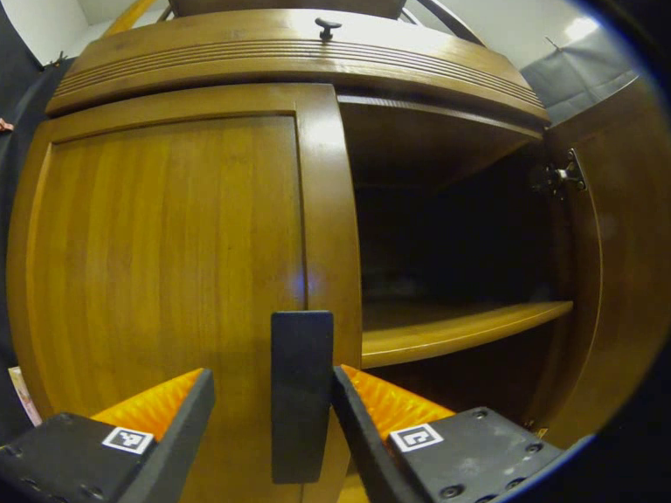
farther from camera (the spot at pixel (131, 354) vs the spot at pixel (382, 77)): the spot at pixel (382, 77)
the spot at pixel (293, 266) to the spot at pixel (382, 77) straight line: 0.19 m
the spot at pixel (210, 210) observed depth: 0.16 m
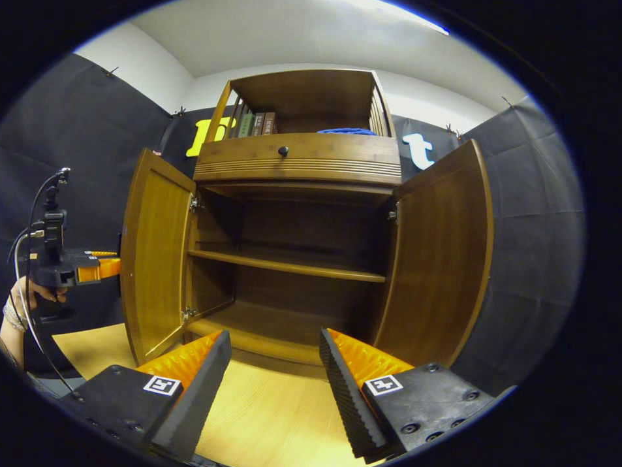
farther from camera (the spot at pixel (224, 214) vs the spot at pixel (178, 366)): the spot at pixel (224, 214)
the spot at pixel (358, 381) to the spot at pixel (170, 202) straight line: 0.52 m
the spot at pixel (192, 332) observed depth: 0.53 m
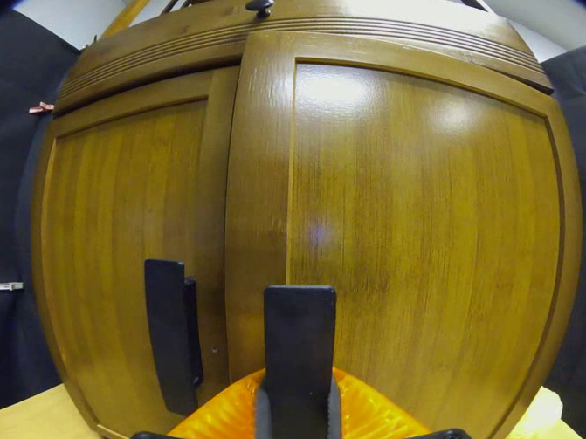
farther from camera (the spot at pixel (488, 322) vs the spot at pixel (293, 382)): the spot at pixel (488, 322)
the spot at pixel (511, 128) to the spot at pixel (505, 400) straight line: 0.28 m
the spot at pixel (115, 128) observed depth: 0.22 m
